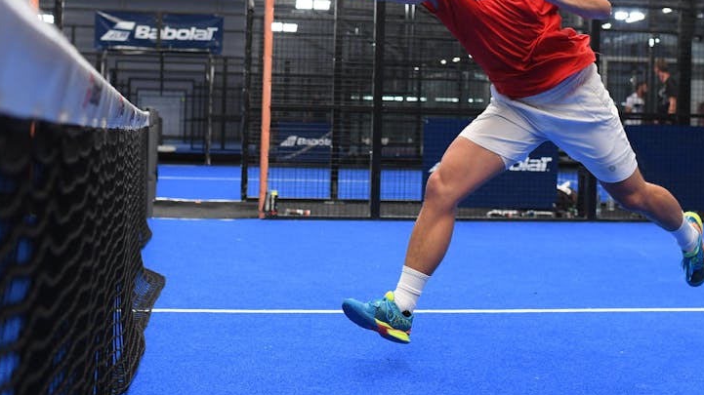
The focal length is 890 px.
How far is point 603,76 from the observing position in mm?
11760

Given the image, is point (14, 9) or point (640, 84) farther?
point (640, 84)

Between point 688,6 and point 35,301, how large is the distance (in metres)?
9.06

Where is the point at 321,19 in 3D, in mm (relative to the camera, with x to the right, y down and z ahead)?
(-359, -2103, 10403)

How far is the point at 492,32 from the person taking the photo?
12.3 ft

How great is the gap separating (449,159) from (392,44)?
21.2ft

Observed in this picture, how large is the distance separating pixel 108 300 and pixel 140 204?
2.42 m

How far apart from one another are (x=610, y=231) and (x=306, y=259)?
12.1 feet

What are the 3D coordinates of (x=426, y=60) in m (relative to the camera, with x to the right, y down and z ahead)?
(0.85, -1.58, 10.20)

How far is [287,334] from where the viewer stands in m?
3.75

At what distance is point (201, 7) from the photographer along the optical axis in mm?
17536

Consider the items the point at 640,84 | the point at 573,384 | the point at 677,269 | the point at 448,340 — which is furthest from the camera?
the point at 640,84

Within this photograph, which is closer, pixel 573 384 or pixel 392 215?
pixel 573 384

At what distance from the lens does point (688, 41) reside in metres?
9.49

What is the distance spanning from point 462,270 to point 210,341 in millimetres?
2484

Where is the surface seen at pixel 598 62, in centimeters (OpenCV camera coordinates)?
(278, -153, 1007)

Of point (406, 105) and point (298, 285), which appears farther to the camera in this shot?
point (406, 105)

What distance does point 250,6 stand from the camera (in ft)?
32.4

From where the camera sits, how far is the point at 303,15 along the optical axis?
15.8 m

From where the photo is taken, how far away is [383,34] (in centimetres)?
887

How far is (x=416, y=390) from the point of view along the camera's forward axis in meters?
3.03

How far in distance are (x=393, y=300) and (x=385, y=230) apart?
4.57 m

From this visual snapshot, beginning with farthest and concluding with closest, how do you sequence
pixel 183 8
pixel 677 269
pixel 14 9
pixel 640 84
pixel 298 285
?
pixel 183 8, pixel 640 84, pixel 677 269, pixel 298 285, pixel 14 9
